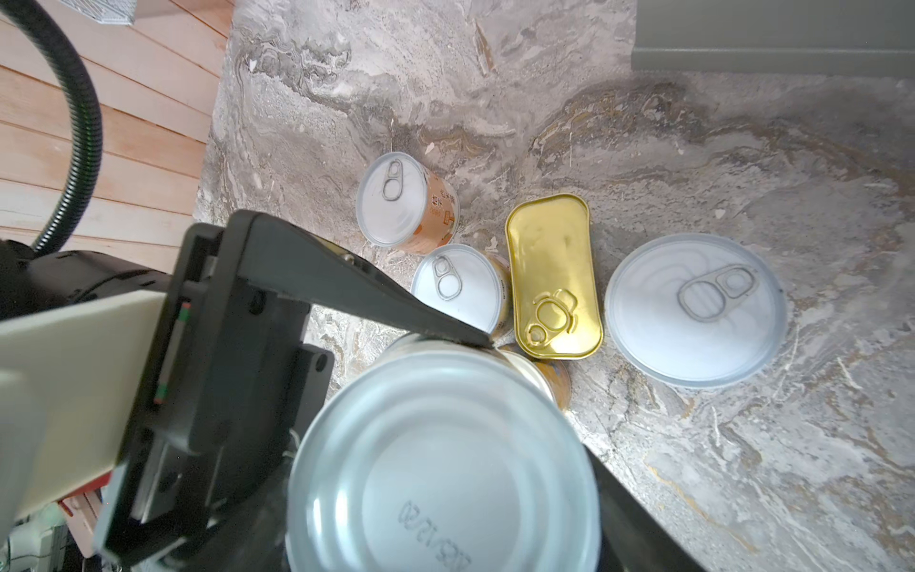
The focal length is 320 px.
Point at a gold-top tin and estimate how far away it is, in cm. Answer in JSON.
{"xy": [552, 277], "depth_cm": 21.3}
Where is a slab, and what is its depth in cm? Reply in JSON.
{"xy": [694, 446], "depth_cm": 20.8}
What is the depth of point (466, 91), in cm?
30.6
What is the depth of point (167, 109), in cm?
56.6
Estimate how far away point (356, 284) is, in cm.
9.5
